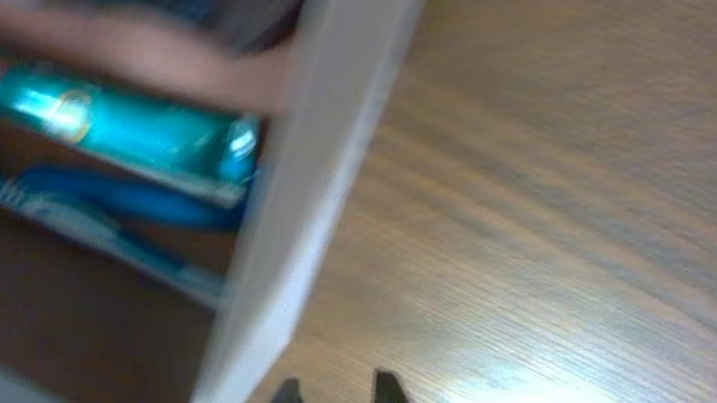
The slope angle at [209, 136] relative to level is 21°.
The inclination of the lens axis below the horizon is 76°.
